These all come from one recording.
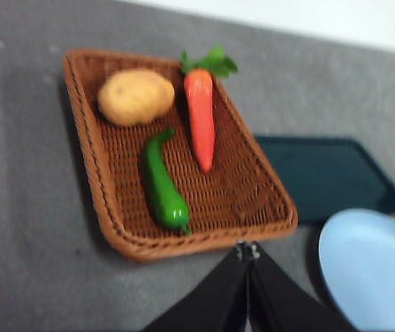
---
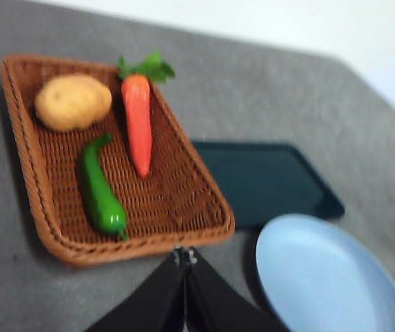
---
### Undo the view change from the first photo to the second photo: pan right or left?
left

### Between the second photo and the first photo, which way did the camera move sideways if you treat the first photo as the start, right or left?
right

